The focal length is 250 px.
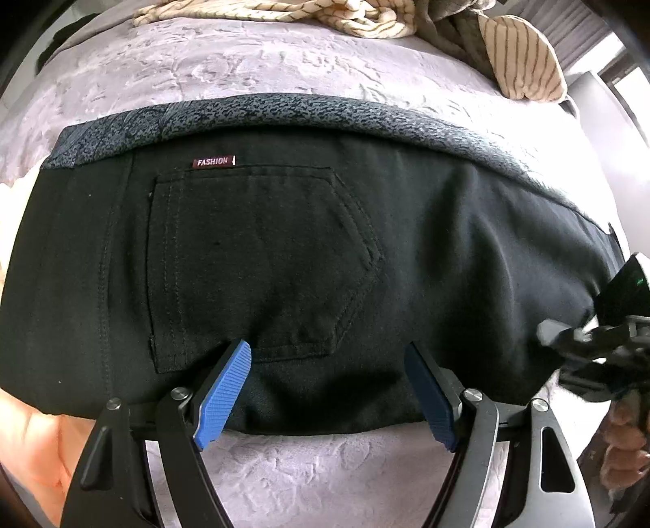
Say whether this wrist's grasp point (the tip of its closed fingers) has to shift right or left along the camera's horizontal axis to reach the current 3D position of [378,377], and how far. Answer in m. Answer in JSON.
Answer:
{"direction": "right", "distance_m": 0.026}

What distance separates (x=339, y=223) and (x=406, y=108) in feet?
0.501

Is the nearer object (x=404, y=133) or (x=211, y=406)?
(x=211, y=406)

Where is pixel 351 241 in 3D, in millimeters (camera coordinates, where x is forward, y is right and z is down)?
(123, 12, -18)

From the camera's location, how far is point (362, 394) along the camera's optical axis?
114 mm

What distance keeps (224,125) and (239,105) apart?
1.5cm

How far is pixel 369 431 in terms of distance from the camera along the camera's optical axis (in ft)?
0.399

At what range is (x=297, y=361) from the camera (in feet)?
0.361

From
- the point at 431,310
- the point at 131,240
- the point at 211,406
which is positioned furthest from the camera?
the point at 431,310

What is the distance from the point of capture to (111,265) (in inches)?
3.62

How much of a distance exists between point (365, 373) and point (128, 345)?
11.7cm

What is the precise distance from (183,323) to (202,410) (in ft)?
0.161

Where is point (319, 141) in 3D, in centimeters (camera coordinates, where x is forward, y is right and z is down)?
(13.3, -0.4, -8.0)

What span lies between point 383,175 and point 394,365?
10.7 centimetres

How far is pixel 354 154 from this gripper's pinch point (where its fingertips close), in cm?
10.9

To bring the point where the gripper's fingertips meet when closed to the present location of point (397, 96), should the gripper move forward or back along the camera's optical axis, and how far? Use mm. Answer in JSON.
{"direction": "forward", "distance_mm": 52}

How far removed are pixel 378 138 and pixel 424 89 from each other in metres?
0.141

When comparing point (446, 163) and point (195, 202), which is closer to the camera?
point (195, 202)

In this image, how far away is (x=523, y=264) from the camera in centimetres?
14.3

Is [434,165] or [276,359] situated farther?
[434,165]

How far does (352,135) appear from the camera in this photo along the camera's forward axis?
0.138 meters

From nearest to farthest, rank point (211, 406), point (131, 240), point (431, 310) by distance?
point (211, 406)
point (131, 240)
point (431, 310)

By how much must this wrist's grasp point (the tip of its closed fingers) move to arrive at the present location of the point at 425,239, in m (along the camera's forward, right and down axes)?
(0.005, 0.057, -0.057)

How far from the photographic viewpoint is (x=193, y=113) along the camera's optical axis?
0.109 metres

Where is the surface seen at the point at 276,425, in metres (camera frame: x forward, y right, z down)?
(0.105, -0.025, 0.071)

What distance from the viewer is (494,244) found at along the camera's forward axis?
0.442 feet

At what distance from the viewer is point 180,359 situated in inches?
3.80
